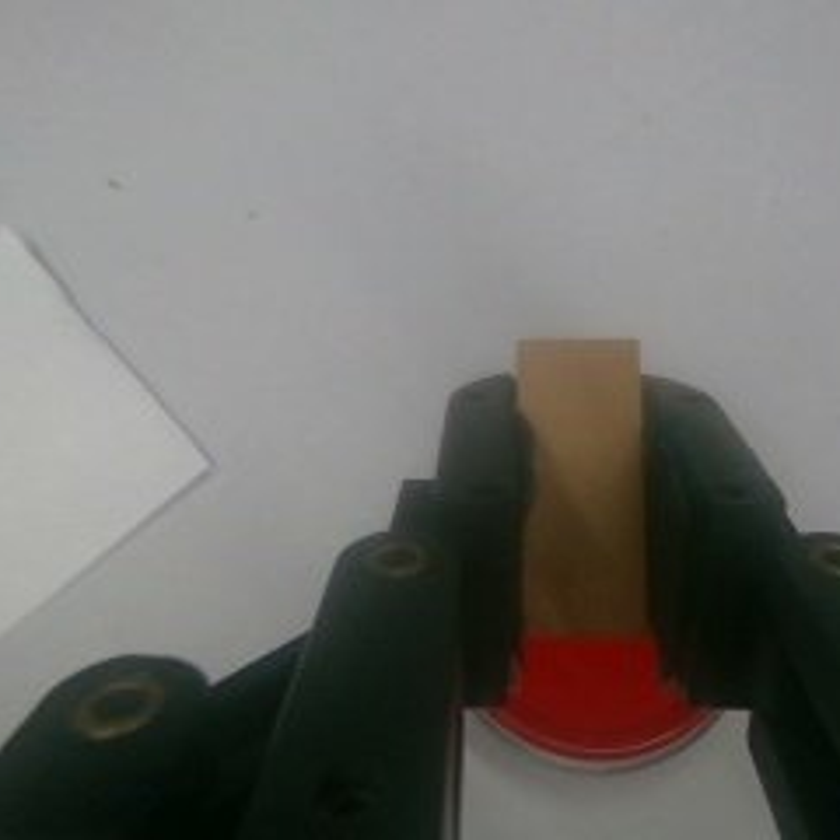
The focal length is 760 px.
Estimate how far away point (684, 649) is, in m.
0.08
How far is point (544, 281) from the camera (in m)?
0.24
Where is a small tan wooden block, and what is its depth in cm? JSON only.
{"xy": [579, 376], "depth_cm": 10.2}
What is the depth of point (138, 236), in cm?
23.2
